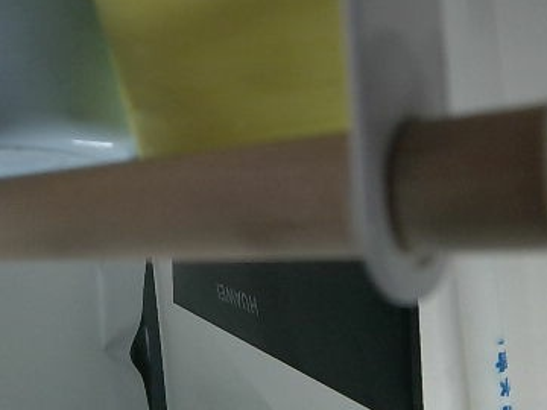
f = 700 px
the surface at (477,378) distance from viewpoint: 215.0 cm
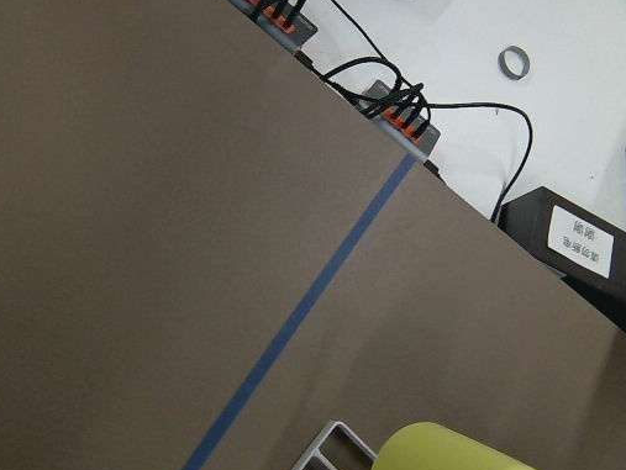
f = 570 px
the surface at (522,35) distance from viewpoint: 72.4 cm
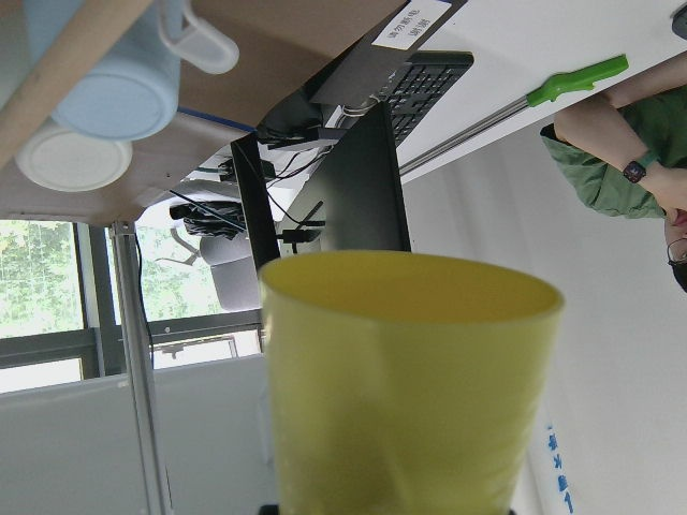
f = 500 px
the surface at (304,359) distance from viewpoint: 13.6 cm
